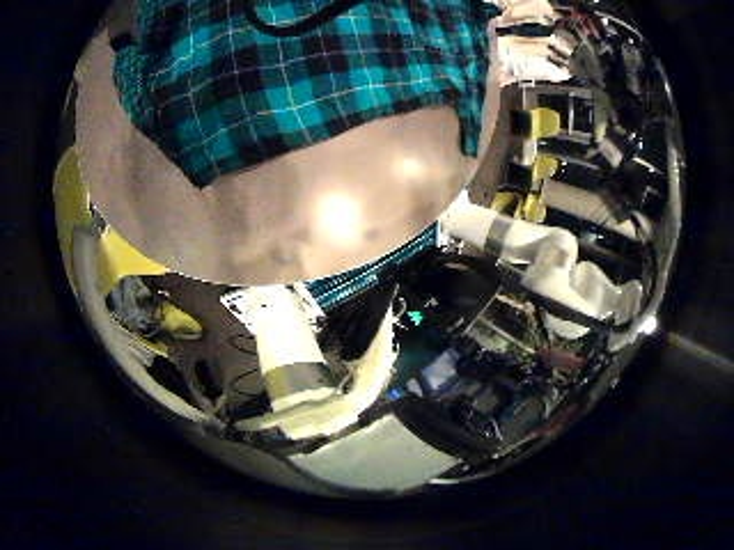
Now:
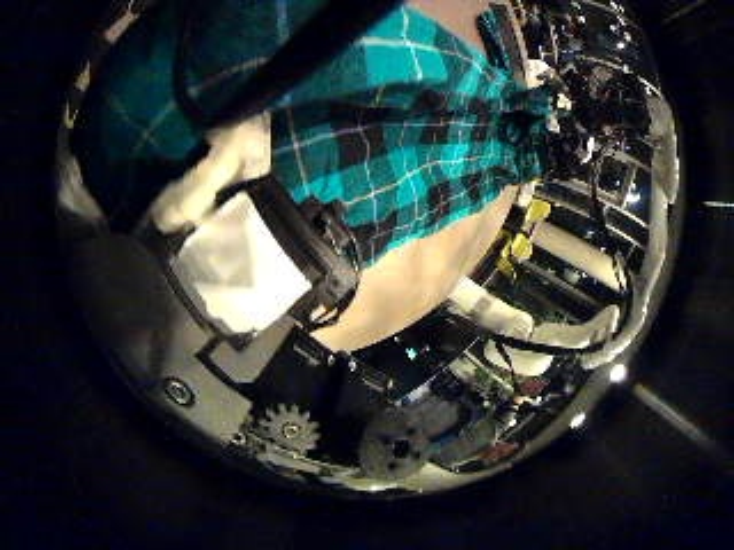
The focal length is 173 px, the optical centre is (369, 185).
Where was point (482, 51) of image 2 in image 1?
out of view
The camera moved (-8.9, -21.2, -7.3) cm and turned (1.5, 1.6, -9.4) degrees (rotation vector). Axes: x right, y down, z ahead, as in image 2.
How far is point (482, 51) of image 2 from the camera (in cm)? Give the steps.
Match in image 1: out of view, so can't triangulate
Depth: about 18.7 cm
